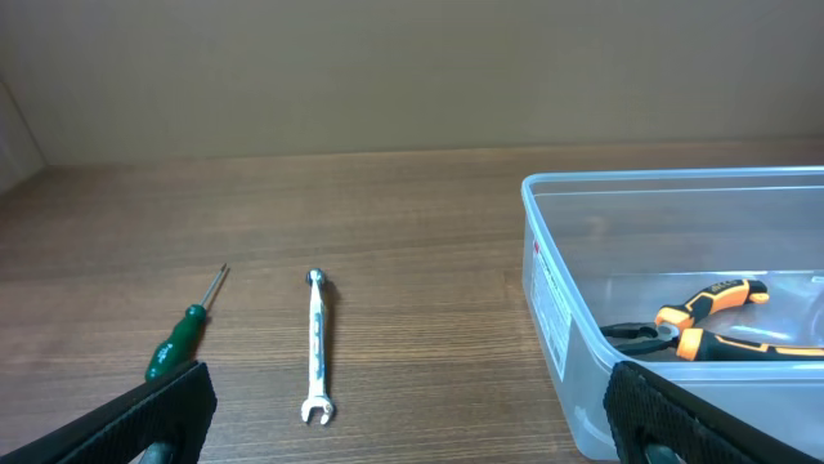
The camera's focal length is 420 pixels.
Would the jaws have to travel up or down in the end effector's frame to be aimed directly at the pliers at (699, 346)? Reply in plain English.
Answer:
To aim directly at the pliers at (699, 346), the end effector must shift, in its own frame, down.
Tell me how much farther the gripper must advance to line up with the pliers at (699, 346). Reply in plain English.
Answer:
The forward offset of the pliers at (699, 346) from the gripper's fingertips along the tool axis is 14.7 centimeters.
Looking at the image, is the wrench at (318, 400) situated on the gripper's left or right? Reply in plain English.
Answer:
In the photo, the wrench at (318, 400) is found to the left of the gripper.
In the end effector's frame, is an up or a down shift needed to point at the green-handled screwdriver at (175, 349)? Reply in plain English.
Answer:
In the end effector's frame, the vertical direction toward the green-handled screwdriver at (175, 349) is down.
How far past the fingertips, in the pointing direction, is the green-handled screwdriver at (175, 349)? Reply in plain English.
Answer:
Projected onto the approach axis, the distance from the fingertips to the green-handled screwdriver at (175, 349) comes to 16.1 centimeters.
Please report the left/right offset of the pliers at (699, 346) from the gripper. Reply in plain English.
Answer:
Seen from the wrist camera, the pliers at (699, 346) are offset from the fingertips by 19.3 centimeters right.
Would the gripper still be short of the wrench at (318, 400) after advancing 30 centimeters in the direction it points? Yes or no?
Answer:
No
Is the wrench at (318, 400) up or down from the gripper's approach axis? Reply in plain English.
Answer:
In gripper coordinates, the vertical direction toward the wrench at (318, 400) is down.
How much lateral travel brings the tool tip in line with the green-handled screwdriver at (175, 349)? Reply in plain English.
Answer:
Taken left-right from the claw, the green-handled screwdriver at (175, 349) is located 17.1 centimeters left.
